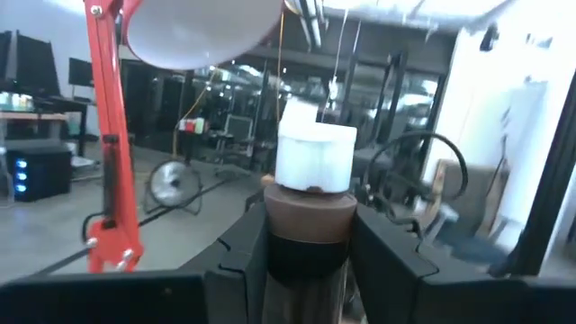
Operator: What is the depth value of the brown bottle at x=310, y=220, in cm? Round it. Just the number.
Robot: 9
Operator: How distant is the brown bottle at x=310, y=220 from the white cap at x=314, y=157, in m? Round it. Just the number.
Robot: 0.02
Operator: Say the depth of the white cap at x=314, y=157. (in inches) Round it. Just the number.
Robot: 4
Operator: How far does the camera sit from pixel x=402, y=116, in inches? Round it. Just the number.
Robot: 182
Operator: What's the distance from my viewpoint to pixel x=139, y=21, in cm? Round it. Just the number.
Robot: 21
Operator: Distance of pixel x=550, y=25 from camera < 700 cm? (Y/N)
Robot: Y
